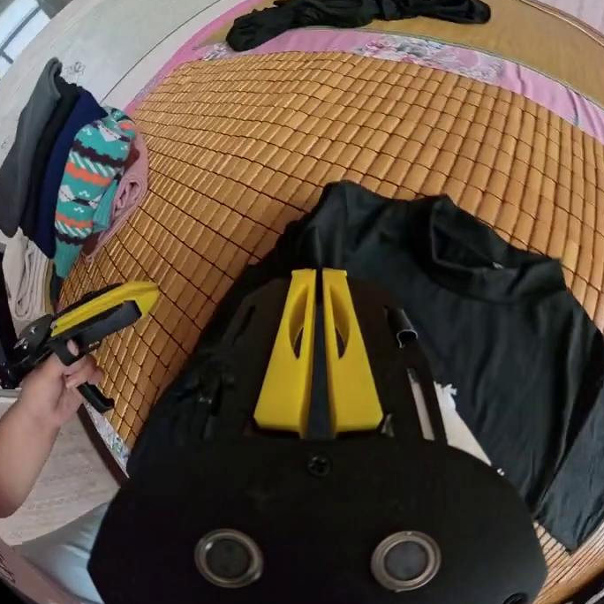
Q1. Looking at this photo, what's the depth of point (407, 184) in inches?
A1. The depth is 10.7 inches.

Q2. How far off is point (196, 328) from whoever took this picture in inches?
A2. That's 13.3 inches.

Q3. I'd like the distance from the camera to point (177, 221). (in inches)
A3. About 15.3 inches.

Q4. Between point (269, 164) and point (427, 175), which is nearer the lens?
A4. It's point (427, 175).

Q5. Depth estimate for point (146, 192), please. (in inches)
A5. That's 17.6 inches.

Q6. please estimate depth for point (283, 98)
(in inches)
A6. 14.5 inches from the camera.

Q7. Point (269, 164) is how far from point (283, 98) in inches?
A7. Somewhere around 6.7 inches.

Q8. Please estimate how far point (427, 175) lies from point (177, 221). (in inches)
A8. Just about 15.9 inches.

